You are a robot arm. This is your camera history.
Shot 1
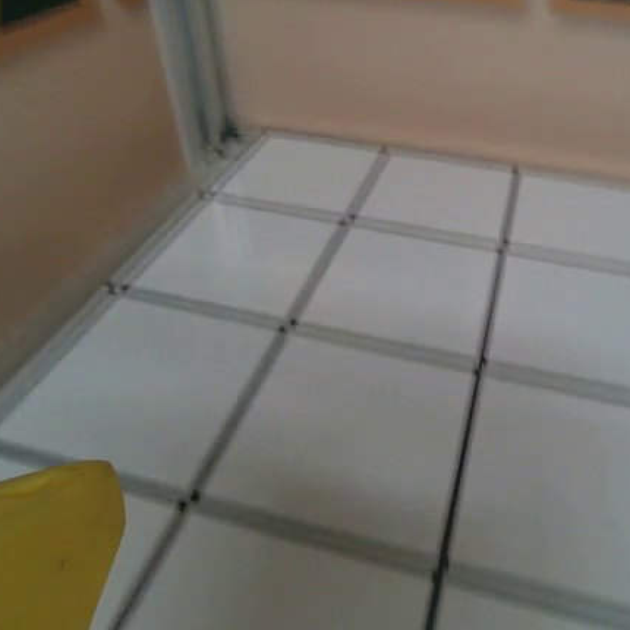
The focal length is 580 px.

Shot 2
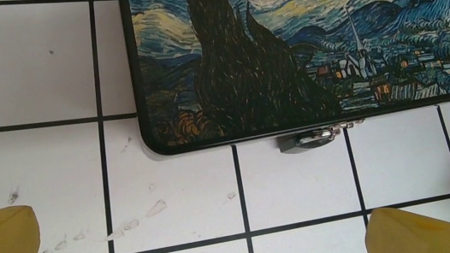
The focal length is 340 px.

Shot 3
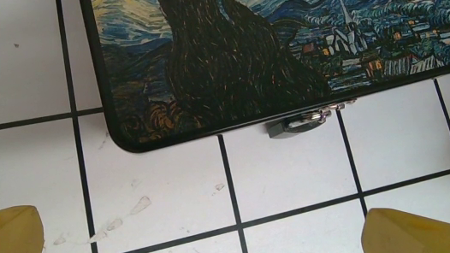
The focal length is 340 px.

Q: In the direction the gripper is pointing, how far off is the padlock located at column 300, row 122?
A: approximately 115 mm
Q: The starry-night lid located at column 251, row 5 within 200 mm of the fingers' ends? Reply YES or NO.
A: YES
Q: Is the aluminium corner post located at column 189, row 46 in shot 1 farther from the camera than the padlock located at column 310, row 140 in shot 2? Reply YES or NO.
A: YES
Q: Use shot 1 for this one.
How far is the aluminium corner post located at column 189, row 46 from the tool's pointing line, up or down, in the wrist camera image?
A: up 38 mm
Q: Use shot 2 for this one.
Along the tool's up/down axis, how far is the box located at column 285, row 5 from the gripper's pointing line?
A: up 33 mm
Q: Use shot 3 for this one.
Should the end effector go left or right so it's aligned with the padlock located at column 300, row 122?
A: right
